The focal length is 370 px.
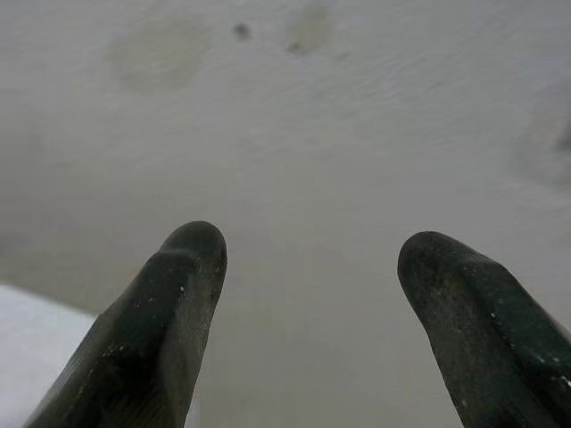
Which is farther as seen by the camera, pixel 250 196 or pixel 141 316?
pixel 250 196

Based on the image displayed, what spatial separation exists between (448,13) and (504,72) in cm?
4.5

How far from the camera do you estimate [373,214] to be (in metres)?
0.264

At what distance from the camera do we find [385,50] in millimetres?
212

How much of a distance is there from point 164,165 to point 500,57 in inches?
9.64

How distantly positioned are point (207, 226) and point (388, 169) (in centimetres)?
17.3

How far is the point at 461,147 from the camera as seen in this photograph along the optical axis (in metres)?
0.224

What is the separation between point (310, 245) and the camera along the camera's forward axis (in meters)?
0.294

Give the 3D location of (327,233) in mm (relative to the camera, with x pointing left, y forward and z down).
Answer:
(-30, 283, 14)

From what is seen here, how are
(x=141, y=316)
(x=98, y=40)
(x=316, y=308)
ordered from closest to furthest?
(x=141, y=316)
(x=98, y=40)
(x=316, y=308)

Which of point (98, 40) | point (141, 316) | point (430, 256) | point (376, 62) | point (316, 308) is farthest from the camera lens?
point (316, 308)

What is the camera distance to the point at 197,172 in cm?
29.2

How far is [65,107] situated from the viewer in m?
0.300

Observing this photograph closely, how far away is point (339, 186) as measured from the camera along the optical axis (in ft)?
0.859

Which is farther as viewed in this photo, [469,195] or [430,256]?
[469,195]

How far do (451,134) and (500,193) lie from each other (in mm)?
51

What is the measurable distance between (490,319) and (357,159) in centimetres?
19.3

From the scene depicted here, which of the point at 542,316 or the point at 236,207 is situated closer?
the point at 542,316

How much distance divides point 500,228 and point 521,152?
0.053m

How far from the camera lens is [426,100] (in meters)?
0.218

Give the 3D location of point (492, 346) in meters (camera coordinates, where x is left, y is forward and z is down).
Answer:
(-0.035, 0.063, 0.023)

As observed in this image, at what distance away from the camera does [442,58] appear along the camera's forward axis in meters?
0.205

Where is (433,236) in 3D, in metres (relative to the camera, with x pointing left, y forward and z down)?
(-0.037, 0.094, 0.006)
